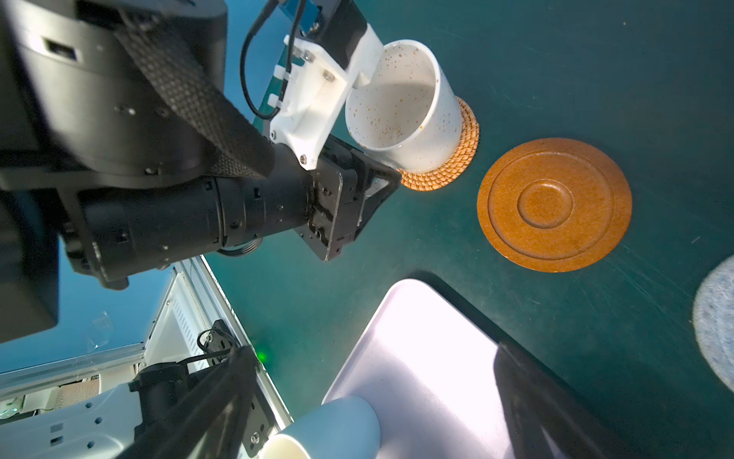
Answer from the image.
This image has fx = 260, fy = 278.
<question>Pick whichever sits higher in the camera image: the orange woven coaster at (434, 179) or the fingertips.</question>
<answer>the orange woven coaster at (434, 179)</answer>
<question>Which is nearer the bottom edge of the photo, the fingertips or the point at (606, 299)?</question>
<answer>the fingertips</answer>
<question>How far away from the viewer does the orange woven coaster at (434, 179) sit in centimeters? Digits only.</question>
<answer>29</answer>
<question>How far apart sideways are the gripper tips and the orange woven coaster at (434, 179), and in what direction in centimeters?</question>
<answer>8 to the right</answer>
